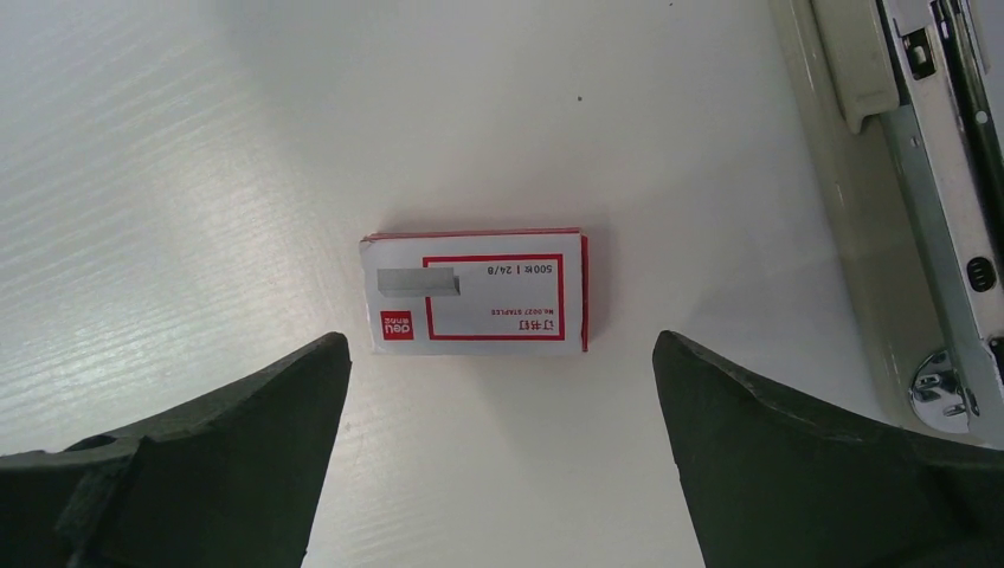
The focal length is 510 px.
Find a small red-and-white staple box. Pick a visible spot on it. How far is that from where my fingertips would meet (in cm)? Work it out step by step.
Where the fingertips would meet: pixel (500, 343), depth: about 14.9 cm
Small red-and-white staple box: pixel (475, 292), depth: about 15.6 cm
Forward = object depth - fingertip depth = 15.6 - 14.9 = 0.7 cm
Right of the fingertips: about -0.8 cm
Down from the fingertips: about -1.5 cm
Total distance = sqrt(forward^2 + right^2 + down^2) = sqrt(0.7^2 + (-0.8)^2 + (-1.5)^2) = 1.8 cm
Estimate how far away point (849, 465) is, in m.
0.066
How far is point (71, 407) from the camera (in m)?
0.200
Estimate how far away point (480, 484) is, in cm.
18.5
